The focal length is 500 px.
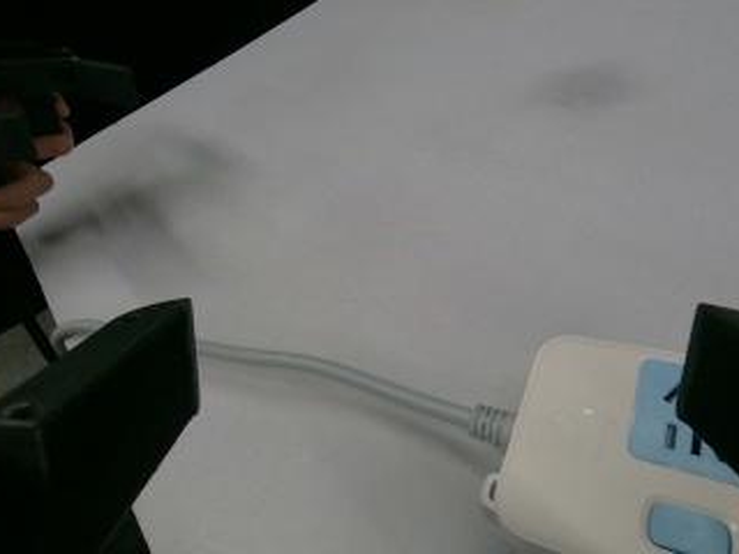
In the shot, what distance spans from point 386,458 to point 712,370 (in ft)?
0.440

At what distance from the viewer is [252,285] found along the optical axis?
289 millimetres

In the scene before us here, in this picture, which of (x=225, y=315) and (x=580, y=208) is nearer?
(x=580, y=208)

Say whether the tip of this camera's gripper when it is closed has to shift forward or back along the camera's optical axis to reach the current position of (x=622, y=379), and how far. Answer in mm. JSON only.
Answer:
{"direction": "forward", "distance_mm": 41}

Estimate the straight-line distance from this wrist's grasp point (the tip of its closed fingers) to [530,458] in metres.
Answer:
0.068

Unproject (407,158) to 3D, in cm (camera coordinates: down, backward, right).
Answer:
(-7.7, -32.3, 2.5)

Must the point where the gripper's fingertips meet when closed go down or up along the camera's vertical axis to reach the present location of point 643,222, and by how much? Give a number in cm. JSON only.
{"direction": "up", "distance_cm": 3.4}

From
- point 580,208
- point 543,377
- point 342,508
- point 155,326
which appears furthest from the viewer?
point 580,208

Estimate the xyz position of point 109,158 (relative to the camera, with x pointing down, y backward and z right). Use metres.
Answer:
(-0.113, -0.483, -0.248)

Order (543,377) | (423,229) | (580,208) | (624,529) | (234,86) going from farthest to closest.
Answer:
(234,86) > (423,229) > (580,208) > (543,377) > (624,529)

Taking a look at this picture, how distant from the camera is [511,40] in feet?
1.256

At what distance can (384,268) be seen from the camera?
26.2 cm

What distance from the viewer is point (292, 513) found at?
19.1 cm

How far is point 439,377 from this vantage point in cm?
20.9

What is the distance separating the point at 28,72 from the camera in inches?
12.52

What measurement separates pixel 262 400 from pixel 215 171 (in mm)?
225

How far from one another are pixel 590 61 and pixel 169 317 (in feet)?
1.121

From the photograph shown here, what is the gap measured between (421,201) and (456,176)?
1.04 inches

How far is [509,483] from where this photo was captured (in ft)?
0.478

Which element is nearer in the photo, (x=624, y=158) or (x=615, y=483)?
(x=615, y=483)

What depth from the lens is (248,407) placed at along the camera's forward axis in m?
0.231

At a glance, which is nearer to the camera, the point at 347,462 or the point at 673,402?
the point at 673,402

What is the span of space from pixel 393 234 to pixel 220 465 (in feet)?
0.472

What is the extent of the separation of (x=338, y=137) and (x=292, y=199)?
0.226 ft

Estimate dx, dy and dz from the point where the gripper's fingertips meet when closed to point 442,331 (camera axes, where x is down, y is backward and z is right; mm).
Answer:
(16, -112, 21)

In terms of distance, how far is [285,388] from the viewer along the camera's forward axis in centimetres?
23.2

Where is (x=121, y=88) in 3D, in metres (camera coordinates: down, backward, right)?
(-0.126, -0.338, -0.166)
